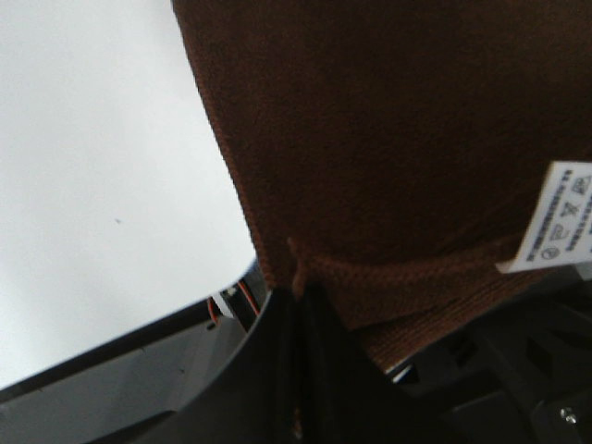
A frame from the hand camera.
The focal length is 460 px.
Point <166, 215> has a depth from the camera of 289 millimeters.
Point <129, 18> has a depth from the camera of 254 millimeters.
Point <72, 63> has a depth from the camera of 262 millimeters.
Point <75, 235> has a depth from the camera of 294 millimeters.
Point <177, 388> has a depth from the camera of 923 millimeters.
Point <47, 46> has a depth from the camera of 259 millimeters.
